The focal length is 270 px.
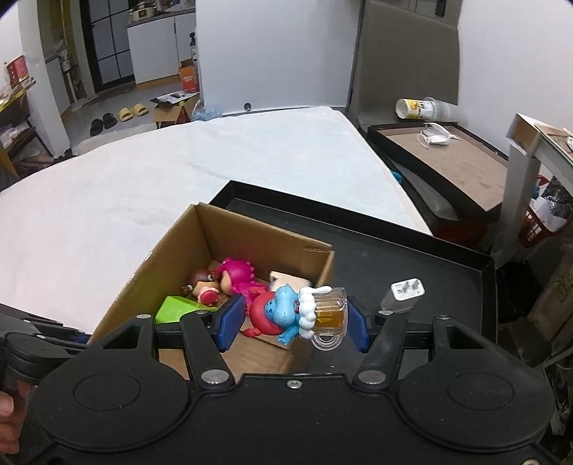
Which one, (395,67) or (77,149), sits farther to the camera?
(77,149)

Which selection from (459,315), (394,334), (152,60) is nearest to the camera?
(394,334)

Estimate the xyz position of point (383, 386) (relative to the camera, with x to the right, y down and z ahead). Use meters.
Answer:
(0.021, 0.035, 0.052)

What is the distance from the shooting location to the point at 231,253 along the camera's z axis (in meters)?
0.300

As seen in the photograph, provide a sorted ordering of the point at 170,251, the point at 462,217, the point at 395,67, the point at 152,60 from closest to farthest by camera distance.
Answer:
the point at 170,251, the point at 462,217, the point at 395,67, the point at 152,60

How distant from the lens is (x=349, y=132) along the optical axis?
0.577 meters

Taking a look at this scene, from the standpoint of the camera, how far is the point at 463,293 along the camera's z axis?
0.314 metres

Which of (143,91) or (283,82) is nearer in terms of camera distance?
(283,82)

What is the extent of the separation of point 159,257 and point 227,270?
79 mm

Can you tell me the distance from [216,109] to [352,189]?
1.287m

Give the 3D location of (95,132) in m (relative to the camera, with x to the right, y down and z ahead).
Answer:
(-1.549, -0.816, 1.526)

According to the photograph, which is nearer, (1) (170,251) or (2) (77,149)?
(1) (170,251)

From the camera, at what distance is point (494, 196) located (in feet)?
1.613

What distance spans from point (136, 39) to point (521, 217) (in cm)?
298.6

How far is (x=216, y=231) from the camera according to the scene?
283 mm

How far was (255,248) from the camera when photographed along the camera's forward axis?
0.909 ft

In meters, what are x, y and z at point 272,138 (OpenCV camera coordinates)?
(-0.048, -0.216, 0.553)

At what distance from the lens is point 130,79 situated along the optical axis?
7.623 feet

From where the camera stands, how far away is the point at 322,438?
1.54 inches

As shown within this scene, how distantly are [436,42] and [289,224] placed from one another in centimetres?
82.4

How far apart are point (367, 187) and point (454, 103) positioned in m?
0.674

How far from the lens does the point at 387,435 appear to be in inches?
1.49

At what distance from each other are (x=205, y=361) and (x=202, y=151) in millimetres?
533
